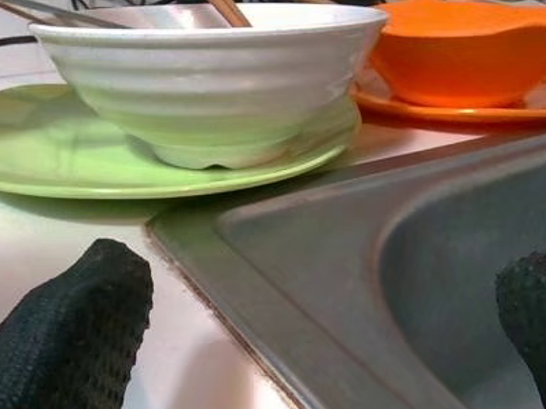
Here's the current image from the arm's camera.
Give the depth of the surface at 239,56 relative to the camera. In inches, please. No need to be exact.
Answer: Roughly 8 inches.
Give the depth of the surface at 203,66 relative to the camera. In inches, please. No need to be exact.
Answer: Roughly 8 inches.
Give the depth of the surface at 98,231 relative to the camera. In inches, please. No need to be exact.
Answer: Roughly 8 inches.
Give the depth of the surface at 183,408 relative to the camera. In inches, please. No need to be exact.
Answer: Roughly 5 inches.
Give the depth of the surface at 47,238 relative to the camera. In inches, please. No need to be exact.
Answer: Roughly 8 inches.
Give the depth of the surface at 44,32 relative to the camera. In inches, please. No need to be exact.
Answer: Roughly 8 inches.
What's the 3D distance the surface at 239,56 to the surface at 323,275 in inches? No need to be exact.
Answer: Straight line: 3 inches.
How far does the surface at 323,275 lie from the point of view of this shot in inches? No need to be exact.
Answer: About 7 inches from the camera.
